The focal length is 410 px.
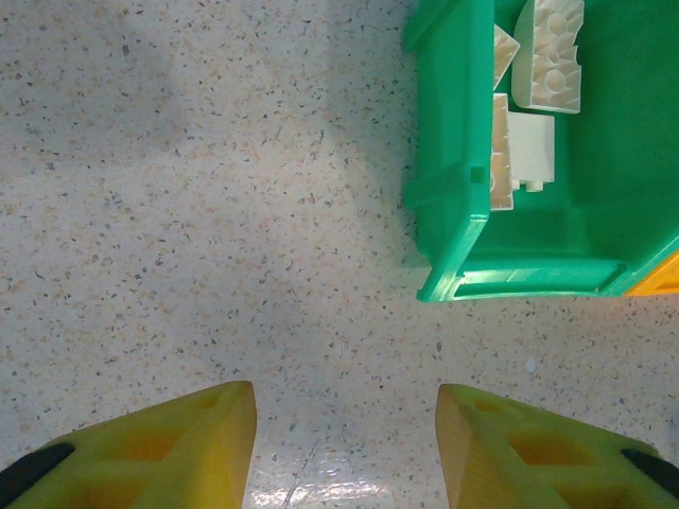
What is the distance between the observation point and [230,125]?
0.717 feet

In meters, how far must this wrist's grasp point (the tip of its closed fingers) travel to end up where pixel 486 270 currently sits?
0.13

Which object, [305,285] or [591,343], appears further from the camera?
[591,343]

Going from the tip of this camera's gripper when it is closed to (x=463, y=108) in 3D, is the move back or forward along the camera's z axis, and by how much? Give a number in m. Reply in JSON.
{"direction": "forward", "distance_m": 0.078}

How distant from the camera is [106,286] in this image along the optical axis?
206mm

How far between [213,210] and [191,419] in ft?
0.52

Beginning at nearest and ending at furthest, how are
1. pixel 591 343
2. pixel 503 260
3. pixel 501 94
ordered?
pixel 503 260, pixel 501 94, pixel 591 343

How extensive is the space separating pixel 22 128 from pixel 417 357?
0.24 m

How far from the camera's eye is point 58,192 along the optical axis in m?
0.20

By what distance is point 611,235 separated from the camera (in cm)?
22.8

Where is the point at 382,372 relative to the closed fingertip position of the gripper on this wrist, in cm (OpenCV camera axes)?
(2.3, 3.3, 14.2)

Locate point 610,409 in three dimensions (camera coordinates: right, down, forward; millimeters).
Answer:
(176, 102, 266)

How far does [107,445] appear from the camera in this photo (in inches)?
2.49

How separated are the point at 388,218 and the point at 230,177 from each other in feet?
0.29

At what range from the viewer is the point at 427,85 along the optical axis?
0.737 feet

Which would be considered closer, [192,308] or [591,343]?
[192,308]

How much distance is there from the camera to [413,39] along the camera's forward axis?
0.745 feet

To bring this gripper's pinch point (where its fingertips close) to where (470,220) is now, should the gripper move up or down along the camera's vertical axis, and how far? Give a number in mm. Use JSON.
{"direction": "up", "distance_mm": 48}

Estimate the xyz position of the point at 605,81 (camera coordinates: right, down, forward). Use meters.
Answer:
(0.151, -0.098, 0.231)

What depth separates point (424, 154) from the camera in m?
0.23

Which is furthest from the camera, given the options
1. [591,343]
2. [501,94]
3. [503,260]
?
[591,343]

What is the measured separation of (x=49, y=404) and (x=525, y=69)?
308 millimetres

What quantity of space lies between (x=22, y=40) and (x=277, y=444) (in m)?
0.24

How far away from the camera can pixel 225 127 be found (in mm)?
218

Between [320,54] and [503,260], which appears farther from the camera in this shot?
[320,54]

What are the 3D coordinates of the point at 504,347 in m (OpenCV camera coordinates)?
(0.101, 0.057, 0.251)

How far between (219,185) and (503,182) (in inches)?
6.05
